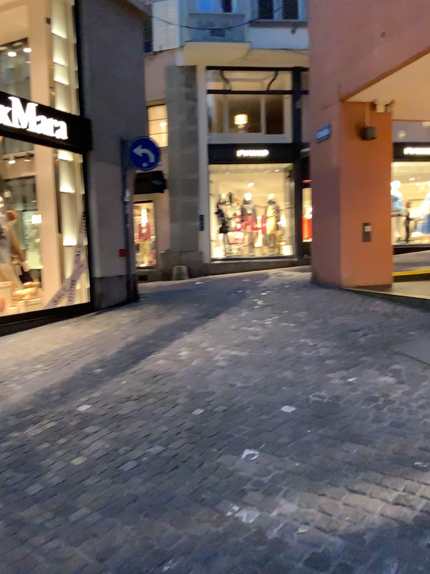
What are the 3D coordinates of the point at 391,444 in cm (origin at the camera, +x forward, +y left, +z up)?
(252, -95, -87)

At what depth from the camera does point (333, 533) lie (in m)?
1.86

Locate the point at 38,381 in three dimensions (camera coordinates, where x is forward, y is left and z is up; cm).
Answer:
(429, 159, -91)

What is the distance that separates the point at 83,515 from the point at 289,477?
983 millimetres

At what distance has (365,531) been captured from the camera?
72.9 inches

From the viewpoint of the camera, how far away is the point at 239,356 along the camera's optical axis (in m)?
4.47

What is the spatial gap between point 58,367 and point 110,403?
1.30m

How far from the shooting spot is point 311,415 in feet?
9.88

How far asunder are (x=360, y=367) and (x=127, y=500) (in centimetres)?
226

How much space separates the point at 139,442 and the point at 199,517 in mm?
904

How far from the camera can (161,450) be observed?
2.73 m

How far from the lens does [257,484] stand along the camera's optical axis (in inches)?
89.6

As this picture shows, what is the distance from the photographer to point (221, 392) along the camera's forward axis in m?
3.57

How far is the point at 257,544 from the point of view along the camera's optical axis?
185 cm

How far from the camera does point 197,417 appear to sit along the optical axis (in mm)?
3152

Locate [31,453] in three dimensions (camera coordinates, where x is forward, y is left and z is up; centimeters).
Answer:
(289, 111, -105)
